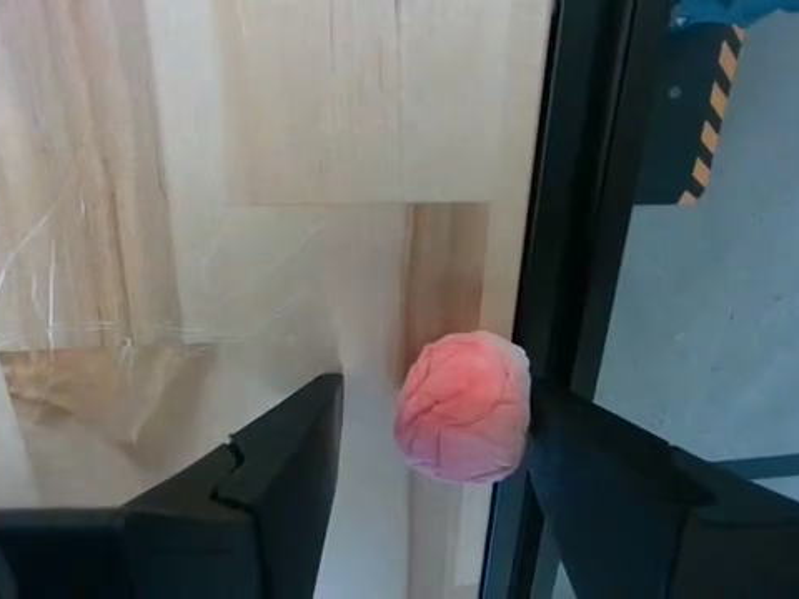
What distance separates the black frame rail near (x=576, y=198) from the camera?
10.3 cm
in the cam frame, jaws up or down toward the black frame rail near (x=576, y=198)
up
The black frame rail near (x=576, y=198) — left of the gripper or not? (yes/no)
no
